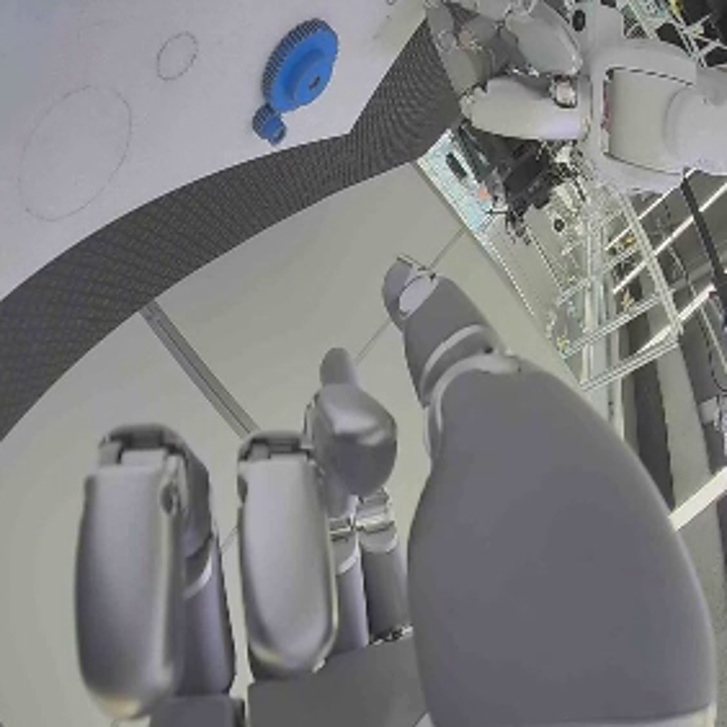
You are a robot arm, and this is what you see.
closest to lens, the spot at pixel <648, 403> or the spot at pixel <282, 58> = the spot at pixel <282, 58>
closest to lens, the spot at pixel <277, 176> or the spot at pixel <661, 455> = the spot at pixel <277, 176>
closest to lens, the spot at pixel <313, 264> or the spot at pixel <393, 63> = the spot at pixel <393, 63>
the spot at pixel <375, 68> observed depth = 0.305 metres
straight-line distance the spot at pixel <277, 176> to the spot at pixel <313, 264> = 0.788 metres
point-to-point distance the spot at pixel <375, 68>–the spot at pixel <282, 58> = 0.141 metres
